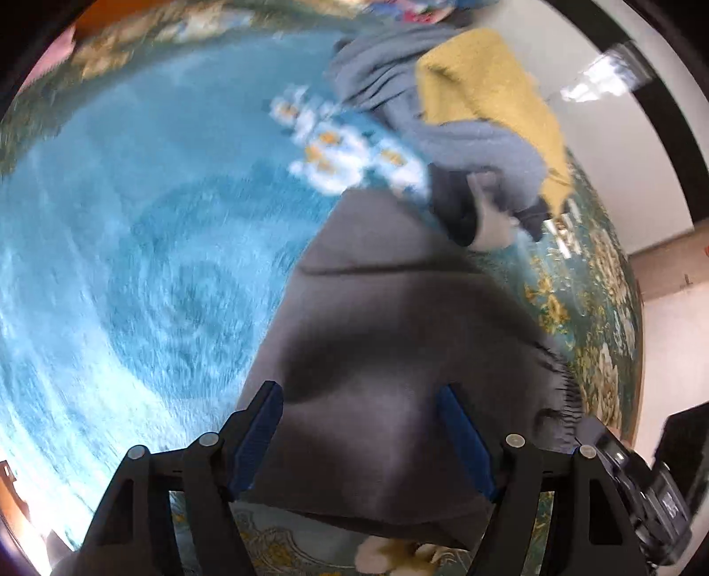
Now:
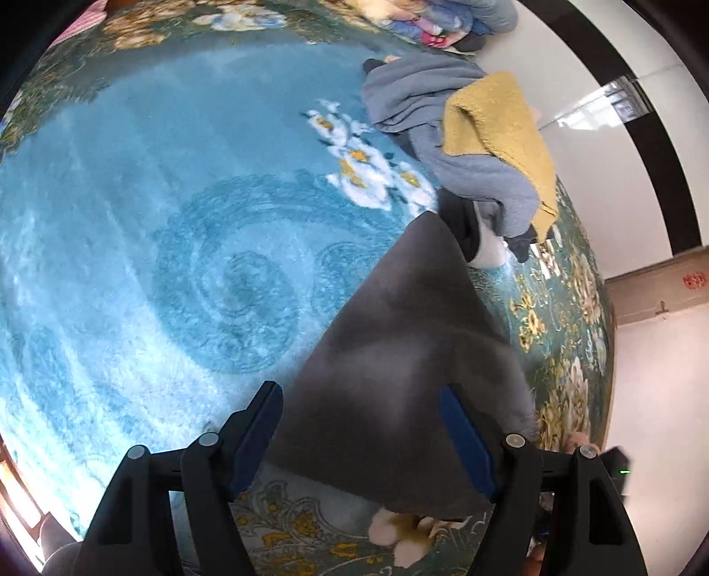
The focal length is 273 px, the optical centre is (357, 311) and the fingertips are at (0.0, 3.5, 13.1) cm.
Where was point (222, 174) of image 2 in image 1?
[175, 183]
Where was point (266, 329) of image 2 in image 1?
[217, 348]
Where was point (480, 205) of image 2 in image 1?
[476, 177]
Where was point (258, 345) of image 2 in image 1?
[208, 365]
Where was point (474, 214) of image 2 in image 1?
[469, 189]
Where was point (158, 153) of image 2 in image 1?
[114, 173]
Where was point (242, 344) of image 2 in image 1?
[191, 365]
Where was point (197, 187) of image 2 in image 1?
[149, 201]
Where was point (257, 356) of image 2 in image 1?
[208, 378]
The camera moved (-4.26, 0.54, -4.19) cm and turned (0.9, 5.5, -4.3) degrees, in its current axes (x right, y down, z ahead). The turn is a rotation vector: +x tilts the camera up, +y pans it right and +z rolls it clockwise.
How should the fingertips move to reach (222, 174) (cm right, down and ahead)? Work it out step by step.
Match in image 1: (175, 183)
Lens distortion: too large to triangulate
Depth ≈ 19.9 cm
Right of the camera ≈ -12.0 cm
Down from the camera ≈ -12.3 cm
From the fingertips = (right, down, depth) − fingertips = (-12.0, -12.3, 19.9) − (0.0, 3.5, 13.1) = (-12.0, -15.8, 6.8) cm
Would the fingertips close on that exact spot? no
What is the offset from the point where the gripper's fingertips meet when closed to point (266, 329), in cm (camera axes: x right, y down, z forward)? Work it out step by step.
Match in image 1: (217, 348)
Lens distortion: too large to triangulate
Depth ≈ 19.6 cm
Right of the camera ≈ -6.8 cm
Down from the camera ≈ 1.3 cm
From the fingertips = (right, down, depth) − fingertips = (-6.8, 1.3, 19.6) − (0.0, 3.5, 13.1) = (-6.8, -2.2, 6.5) cm
Would the fingertips close on that exact spot? no
